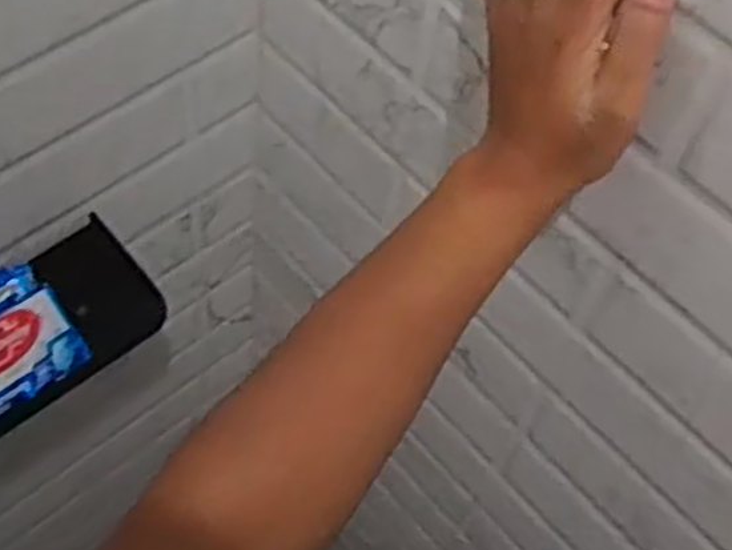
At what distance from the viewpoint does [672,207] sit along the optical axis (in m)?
0.489

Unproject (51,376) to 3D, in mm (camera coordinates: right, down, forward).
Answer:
(-202, 65, 648)

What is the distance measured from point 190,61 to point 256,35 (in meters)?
0.056

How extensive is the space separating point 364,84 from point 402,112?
0.034 metres

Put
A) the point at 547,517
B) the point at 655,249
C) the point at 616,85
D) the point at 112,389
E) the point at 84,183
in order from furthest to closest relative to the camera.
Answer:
the point at 112,389, the point at 547,517, the point at 84,183, the point at 655,249, the point at 616,85

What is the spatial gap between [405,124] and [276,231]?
32.3 cm

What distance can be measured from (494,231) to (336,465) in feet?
0.401

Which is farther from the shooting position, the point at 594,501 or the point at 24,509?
the point at 24,509

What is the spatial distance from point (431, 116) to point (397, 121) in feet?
0.119

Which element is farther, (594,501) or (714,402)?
(594,501)

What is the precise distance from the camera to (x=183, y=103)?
2.282 feet

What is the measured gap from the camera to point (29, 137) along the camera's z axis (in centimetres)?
60.2

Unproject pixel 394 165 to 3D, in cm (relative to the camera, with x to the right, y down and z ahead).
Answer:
(1.8, -7.0, 66.1)

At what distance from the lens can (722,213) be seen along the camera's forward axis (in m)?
0.466

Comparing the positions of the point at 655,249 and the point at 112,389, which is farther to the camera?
the point at 112,389

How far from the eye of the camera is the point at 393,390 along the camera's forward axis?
1.467 feet

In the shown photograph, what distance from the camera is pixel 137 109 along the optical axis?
66.1 cm

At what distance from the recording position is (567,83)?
0.437 meters

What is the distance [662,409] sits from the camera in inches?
23.13

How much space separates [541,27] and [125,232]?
41.0 cm

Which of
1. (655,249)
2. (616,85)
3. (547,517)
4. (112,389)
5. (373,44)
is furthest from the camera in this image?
(112,389)

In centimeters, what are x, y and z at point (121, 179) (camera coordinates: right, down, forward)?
(-16.9, -6.6, 70.0)

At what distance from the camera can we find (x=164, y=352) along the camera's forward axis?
0.938m
